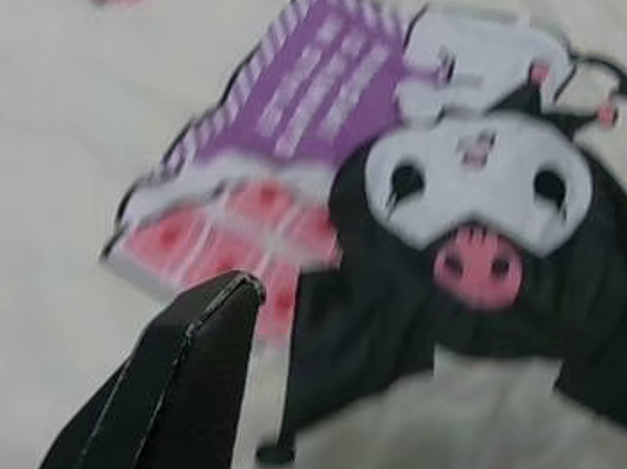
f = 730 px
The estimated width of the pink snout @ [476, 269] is 4 centimetres.
